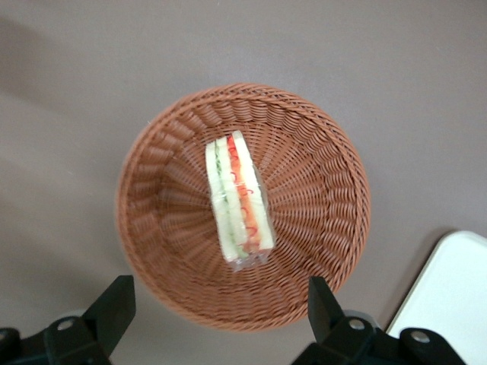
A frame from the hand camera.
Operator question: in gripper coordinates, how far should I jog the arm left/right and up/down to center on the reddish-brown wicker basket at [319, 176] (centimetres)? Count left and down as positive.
[-10.7, -3.0]
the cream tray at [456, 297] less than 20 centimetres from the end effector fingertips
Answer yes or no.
no
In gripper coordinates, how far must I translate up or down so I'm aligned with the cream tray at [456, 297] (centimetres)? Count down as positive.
14.3
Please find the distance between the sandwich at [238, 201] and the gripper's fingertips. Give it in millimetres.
120
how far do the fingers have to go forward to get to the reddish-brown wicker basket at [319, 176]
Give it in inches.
8.5
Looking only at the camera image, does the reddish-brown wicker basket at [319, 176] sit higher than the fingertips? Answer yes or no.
yes
